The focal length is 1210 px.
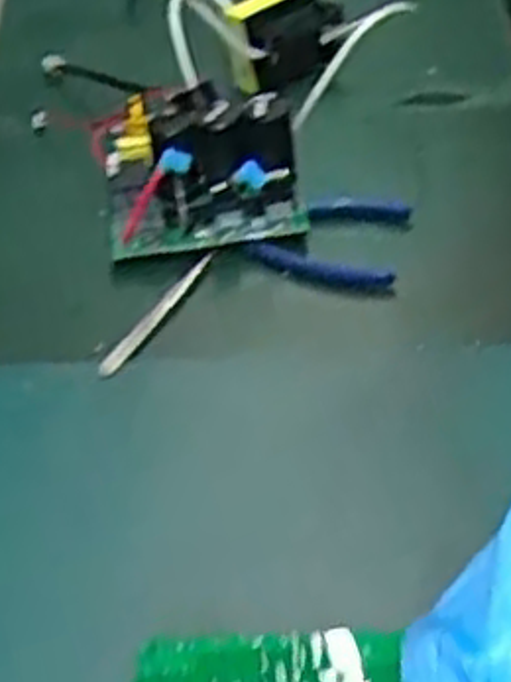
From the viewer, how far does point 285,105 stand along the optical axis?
773 mm

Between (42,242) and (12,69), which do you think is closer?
(42,242)

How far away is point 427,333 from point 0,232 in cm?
27.1

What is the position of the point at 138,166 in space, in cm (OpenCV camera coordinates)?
(-7.5, -11.0, 78.3)

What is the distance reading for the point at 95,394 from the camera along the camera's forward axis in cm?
67.3

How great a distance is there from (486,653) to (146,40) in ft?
2.17

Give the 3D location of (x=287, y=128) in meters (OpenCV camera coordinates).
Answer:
(0.019, -0.128, 0.753)

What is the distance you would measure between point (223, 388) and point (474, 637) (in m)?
0.32

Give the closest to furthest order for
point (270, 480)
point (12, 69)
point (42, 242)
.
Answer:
1. point (270, 480)
2. point (42, 242)
3. point (12, 69)

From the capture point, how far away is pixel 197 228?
2.428 ft

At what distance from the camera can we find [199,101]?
771mm

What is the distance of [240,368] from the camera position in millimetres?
687

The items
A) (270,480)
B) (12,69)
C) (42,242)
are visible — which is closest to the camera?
(270,480)

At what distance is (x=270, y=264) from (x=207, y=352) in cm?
7.8

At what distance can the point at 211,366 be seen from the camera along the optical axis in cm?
68.6

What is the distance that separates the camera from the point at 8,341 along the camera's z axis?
73.9cm

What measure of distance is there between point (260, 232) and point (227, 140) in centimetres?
5.9

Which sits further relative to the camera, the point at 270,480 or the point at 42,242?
the point at 42,242

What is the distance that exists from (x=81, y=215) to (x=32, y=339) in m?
0.09

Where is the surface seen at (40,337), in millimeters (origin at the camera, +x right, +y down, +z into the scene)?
(-132, -2, 745)

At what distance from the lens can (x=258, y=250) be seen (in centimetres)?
74.1

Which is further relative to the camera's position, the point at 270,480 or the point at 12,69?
the point at 12,69

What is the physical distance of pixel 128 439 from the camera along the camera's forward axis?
0.68 m
